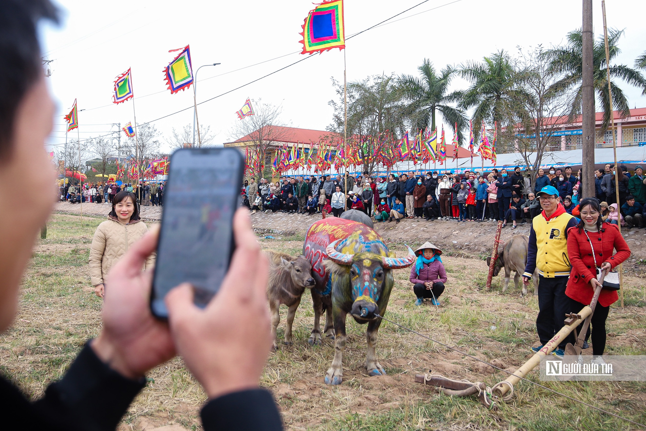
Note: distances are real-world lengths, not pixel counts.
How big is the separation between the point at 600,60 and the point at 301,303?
77.6ft

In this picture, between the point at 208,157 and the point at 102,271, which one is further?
the point at 102,271

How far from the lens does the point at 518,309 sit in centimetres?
817

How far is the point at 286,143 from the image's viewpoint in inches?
1470

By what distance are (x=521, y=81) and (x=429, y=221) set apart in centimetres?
702

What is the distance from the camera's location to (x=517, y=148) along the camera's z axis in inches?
826

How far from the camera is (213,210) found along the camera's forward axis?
2.79 ft

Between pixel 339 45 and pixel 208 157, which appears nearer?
pixel 208 157

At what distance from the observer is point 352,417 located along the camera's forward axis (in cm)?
415

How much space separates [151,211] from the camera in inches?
1222

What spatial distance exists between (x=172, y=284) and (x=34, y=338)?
6.35 meters

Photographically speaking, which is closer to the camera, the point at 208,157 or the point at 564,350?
the point at 208,157

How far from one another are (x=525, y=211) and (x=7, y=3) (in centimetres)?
1614

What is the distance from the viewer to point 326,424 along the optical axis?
13.1ft

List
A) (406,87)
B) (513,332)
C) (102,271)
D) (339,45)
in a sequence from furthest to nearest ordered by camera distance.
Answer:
1. (406,87)
2. (339,45)
3. (513,332)
4. (102,271)

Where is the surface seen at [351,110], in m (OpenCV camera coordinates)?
(1.58, -5.80, 24.83)

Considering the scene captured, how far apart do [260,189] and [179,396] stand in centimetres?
2146

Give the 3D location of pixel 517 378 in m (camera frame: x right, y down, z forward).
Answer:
(2.01, 1.68, 4.63)

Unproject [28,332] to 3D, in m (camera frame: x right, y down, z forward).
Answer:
(-4.04, 1.60, 6.16)

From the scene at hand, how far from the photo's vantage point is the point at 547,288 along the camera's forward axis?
6073mm

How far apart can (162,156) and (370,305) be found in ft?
133

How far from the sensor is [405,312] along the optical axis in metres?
7.75

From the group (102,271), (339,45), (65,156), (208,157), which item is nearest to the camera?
(208,157)
